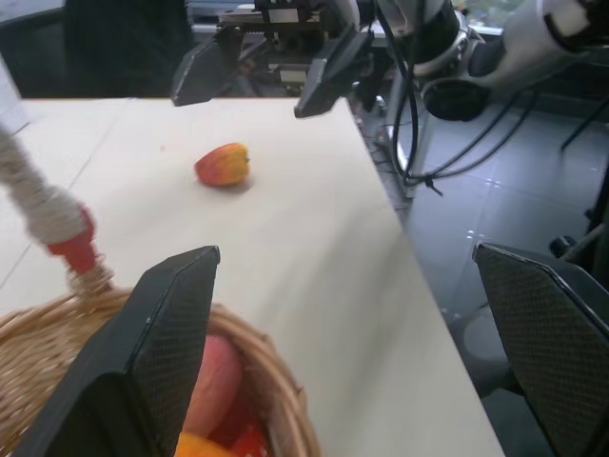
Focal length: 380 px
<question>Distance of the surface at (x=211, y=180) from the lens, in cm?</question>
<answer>Looks like 46.7 centimeters.</answer>
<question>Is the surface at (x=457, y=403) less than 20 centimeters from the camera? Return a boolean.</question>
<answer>false</answer>
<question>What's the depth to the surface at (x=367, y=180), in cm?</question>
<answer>Its depth is about 49.8 centimeters.</answer>
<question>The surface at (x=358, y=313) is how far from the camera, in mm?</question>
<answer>I'd estimate 331 millimeters.</answer>
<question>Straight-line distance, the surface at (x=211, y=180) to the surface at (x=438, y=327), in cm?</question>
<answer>Straight line: 30.8 centimeters.</answer>
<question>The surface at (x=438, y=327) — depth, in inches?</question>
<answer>Maybe 12.7 inches.</answer>
